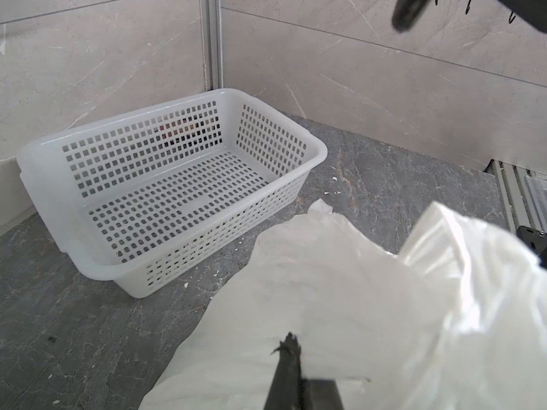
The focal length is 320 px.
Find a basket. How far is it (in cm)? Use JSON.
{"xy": [149, 184], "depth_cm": 53.0}
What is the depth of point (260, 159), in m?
0.575
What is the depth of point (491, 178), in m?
0.693
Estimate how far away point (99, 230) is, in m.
0.446
